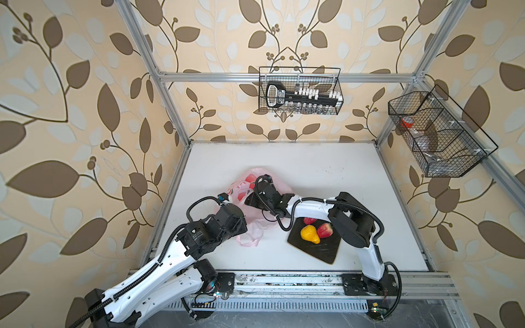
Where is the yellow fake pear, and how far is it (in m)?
(308, 233), 0.814 m
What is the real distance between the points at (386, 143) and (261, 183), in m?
0.88
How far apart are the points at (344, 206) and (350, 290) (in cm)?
38.7
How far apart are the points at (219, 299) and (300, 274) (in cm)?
31.1
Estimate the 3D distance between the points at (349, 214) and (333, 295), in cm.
37.5
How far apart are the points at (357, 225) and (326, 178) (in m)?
0.58
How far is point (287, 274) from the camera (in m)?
0.78
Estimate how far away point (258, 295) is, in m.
0.73
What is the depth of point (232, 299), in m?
0.73
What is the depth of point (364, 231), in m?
0.52
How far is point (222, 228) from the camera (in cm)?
53.8
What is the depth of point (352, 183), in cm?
105.0
